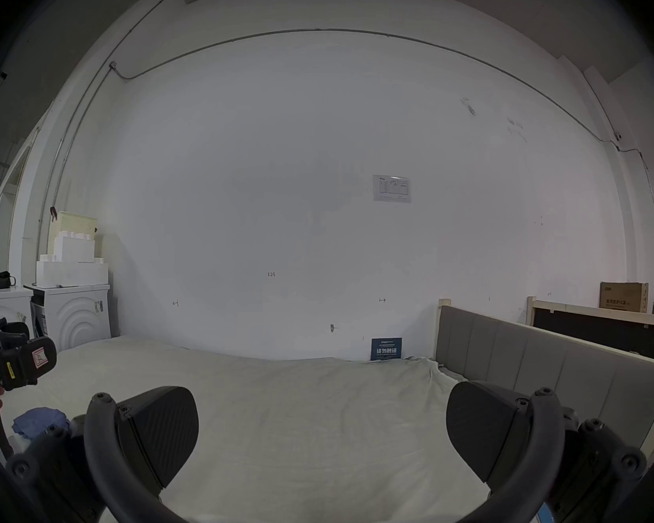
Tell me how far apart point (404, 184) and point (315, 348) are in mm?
1074

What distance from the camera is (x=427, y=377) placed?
0.832m

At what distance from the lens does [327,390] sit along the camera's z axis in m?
0.787

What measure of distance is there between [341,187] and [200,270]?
95.6 cm

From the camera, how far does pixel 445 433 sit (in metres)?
0.452

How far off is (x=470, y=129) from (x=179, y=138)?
2.125 m

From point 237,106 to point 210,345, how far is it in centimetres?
161.3

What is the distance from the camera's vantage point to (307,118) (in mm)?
1266

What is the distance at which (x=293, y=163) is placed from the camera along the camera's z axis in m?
1.250

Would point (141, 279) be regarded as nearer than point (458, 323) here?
No

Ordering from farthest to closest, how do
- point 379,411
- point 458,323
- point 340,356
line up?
point 340,356
point 458,323
point 379,411

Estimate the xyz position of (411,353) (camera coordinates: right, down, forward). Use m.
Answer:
(0.497, 0.528, 1.178)

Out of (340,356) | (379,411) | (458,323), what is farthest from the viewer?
(340,356)

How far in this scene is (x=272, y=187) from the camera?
4.075 feet

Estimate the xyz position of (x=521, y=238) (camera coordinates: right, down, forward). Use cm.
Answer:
(140.0, -18.8, 122.7)

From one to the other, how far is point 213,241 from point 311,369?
2.977 ft

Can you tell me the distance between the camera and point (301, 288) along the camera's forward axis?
3.957 feet

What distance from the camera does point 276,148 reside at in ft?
4.120

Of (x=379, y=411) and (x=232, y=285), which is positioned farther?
(x=232, y=285)

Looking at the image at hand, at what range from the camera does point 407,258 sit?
1.219 m

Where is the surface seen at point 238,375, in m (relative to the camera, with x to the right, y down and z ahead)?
(-0.397, 0.504, 0.870)

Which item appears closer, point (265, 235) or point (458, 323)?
point (458, 323)

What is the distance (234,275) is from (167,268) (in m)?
0.502
